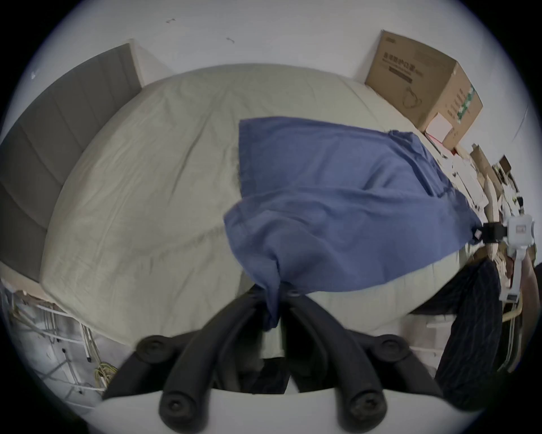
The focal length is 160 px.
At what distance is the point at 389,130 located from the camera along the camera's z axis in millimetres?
381

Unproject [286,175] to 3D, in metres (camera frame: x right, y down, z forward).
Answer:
(0.023, -0.064, 0.235)

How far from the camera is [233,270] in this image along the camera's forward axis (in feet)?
0.56

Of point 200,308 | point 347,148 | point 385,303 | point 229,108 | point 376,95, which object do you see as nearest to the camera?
point 200,308

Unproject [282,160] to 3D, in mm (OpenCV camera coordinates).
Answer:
(18, -93, 250)

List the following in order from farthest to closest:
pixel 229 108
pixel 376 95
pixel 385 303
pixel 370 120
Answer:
pixel 376 95 → pixel 370 120 → pixel 229 108 → pixel 385 303

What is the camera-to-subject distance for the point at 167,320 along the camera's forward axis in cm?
13.6

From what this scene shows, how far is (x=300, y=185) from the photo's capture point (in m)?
0.22

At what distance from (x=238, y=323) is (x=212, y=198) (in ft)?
0.58

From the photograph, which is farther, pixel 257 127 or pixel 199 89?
pixel 199 89

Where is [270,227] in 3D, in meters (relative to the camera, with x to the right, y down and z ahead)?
(-0.001, 0.011, 0.182)

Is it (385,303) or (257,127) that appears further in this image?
(257,127)

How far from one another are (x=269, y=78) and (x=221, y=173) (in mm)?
544

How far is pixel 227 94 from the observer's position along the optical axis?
37.6 cm

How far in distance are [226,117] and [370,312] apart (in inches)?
17.81

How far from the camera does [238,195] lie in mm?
215

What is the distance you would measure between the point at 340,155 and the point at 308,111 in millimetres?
181

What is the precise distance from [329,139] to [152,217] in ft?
1.12

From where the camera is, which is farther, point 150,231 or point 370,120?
point 370,120

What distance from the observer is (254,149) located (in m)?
0.26

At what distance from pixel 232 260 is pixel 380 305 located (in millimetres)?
217

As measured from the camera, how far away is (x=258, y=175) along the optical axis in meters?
0.23

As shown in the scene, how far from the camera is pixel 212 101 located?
352 mm
